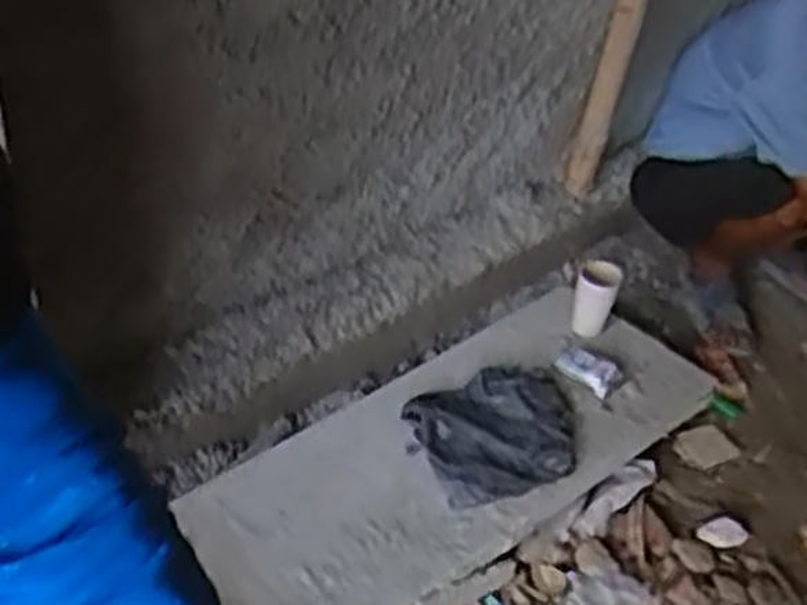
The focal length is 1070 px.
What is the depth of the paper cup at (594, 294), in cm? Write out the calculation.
Edges: (605, 260), (578, 335)
Physical size ≈ 13.9 cm
Size in pixels = √((605 - 578)² + (335 - 260)²) = 80 px
Depth = focal length · physical size / size in pixels = 1070 · 13.9 / 80 = 185.9 cm
